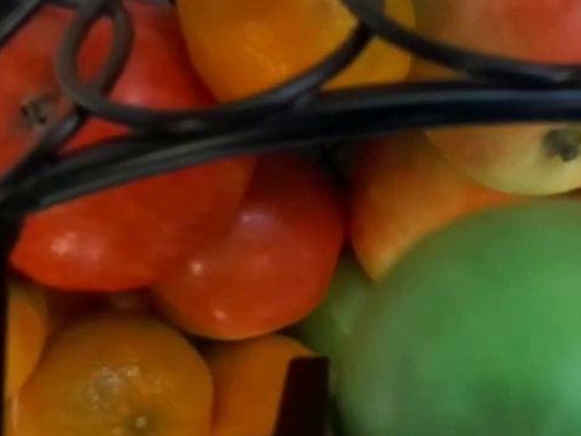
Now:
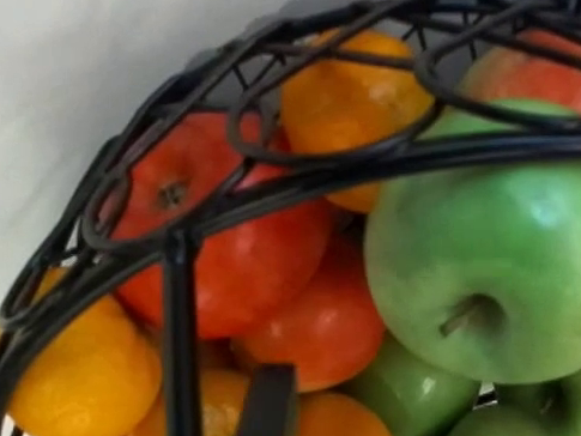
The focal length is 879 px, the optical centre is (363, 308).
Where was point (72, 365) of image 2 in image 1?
out of view
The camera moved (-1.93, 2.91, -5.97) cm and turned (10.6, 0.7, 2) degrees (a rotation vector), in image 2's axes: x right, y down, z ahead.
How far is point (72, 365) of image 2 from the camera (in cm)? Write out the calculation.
Same point in image 1: out of view, so can't triangulate
Depth ≈ 25.0 cm
